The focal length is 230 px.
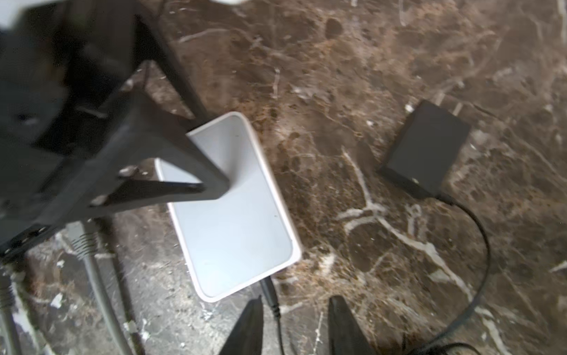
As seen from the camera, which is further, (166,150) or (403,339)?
(403,339)

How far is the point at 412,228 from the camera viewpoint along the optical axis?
15.8 cm

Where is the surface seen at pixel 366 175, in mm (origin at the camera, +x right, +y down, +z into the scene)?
(61, -1, 167)

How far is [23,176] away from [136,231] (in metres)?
0.118

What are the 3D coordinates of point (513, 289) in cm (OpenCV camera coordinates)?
(14.9, 6.8, 14.4)

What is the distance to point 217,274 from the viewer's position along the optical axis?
0.150 m

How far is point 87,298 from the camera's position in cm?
18.4

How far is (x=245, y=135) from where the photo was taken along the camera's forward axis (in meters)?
0.160

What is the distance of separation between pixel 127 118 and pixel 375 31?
18.4 centimetres

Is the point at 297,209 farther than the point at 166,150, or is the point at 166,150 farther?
the point at 297,209

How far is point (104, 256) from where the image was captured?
0.612ft

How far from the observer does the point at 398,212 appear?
0.526 feet

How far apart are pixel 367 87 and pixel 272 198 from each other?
0.107 metres

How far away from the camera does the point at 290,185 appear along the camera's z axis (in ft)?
0.569

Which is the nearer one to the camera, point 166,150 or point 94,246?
point 166,150

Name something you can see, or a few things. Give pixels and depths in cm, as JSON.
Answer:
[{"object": "black power adapter", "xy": [427, 149], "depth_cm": 14.0}, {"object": "switch", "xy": [237, 215], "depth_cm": 15.3}, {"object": "black barrel plug", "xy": [268, 293], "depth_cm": 16.4}]

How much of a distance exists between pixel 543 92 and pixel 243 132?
0.706ft

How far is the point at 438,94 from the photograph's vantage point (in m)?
0.168
